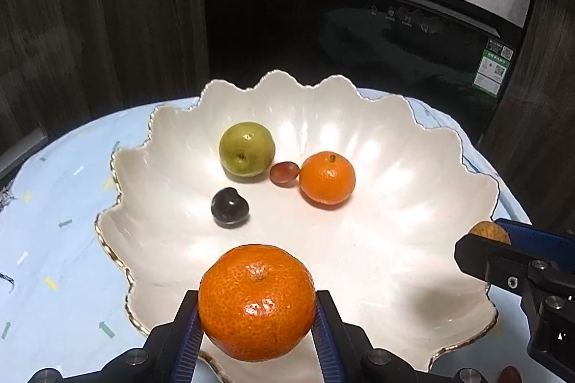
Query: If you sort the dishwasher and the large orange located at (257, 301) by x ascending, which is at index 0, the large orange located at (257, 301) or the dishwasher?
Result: The large orange.
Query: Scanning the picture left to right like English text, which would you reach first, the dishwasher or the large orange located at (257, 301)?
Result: The large orange.
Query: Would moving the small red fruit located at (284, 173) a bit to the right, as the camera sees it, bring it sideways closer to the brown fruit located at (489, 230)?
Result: Yes.
